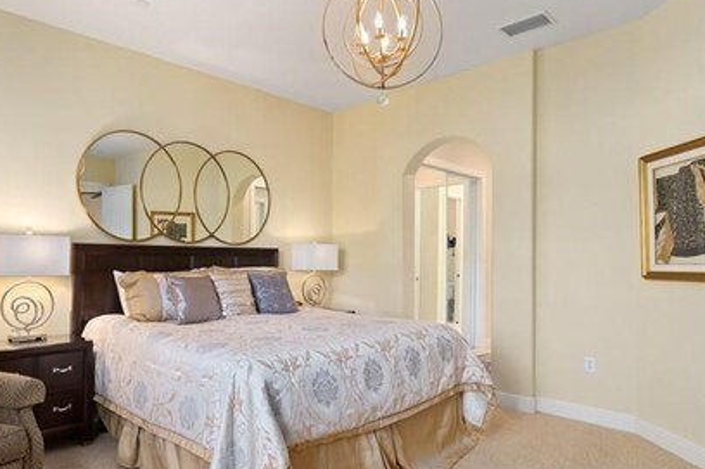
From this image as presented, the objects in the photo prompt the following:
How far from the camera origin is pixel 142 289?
3.22m

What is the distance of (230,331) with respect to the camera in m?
2.88

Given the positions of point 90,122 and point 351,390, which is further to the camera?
point 90,122

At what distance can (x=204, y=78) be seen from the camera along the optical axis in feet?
14.6

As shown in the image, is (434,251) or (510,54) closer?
(510,54)

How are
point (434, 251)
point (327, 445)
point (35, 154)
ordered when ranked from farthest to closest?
point (434, 251), point (35, 154), point (327, 445)

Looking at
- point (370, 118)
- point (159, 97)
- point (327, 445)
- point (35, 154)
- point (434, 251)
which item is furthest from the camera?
point (434, 251)

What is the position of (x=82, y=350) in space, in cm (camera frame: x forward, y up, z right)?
(293, -74, -173)

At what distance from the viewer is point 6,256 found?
2766mm

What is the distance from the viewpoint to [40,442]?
212cm

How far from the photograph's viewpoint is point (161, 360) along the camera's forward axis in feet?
8.34

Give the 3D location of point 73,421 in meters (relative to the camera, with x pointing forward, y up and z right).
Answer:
(2.87, -1.18, -1.76)

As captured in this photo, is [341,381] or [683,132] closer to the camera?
[341,381]

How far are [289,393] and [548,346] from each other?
2.77 metres

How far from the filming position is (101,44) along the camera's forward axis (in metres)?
3.71

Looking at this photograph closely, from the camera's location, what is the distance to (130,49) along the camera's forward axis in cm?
389

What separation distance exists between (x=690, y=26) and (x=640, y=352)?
213cm

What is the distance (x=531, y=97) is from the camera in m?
4.33

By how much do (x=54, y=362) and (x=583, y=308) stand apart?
3810 millimetres

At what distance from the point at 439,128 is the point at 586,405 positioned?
2.60 metres

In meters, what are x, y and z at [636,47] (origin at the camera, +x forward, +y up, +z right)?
(3.95, 1.31, 1.97)

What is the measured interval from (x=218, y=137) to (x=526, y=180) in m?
2.69

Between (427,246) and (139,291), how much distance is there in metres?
4.61
